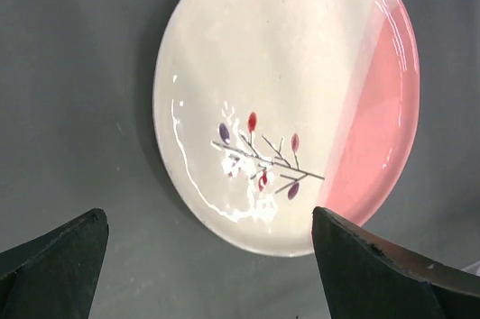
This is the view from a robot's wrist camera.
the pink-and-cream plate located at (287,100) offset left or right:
right by 0.052 m
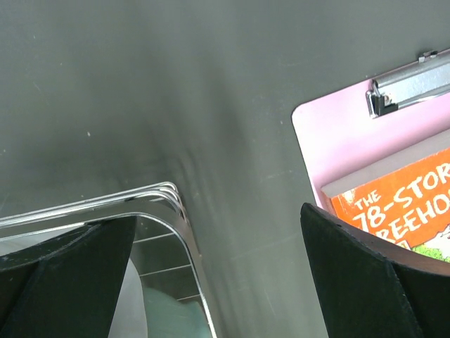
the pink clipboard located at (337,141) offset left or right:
right by 0.094 m
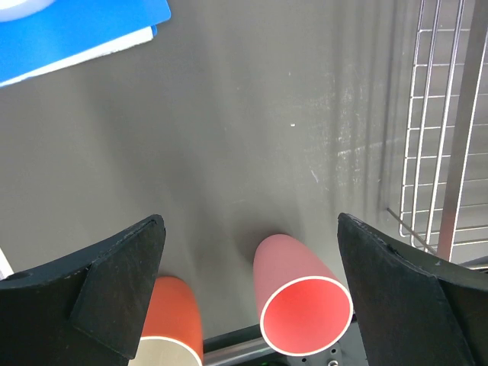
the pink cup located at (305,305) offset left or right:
right by 0.055 m
